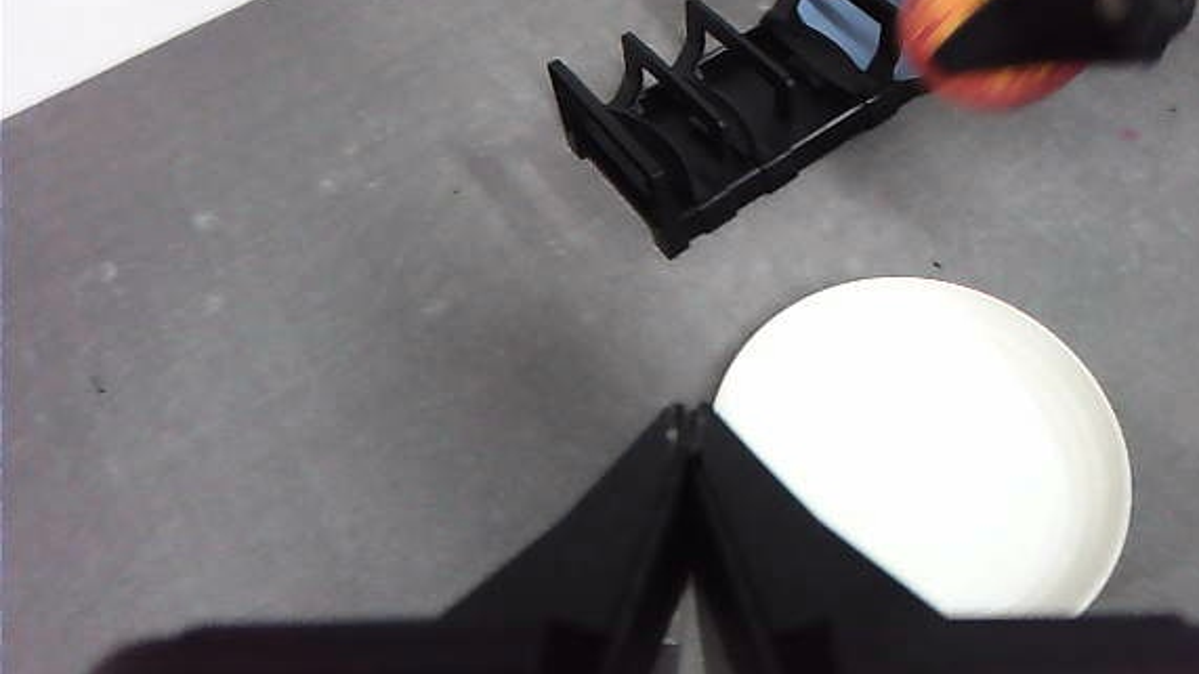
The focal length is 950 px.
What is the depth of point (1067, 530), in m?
0.454
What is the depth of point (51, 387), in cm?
57.1
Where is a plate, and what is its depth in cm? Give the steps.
Location: (931, 420)
Opposite edges: (784, 311), (1114, 563)
Size in pixels = √((1114 − 784)² + (563 − 311)²) = 415 px
True size ≈ 20.4 cm
Depth = focal length × true size / size in pixels = 950 × 20.4 / 415 = 46.7 cm
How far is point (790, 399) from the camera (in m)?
0.513
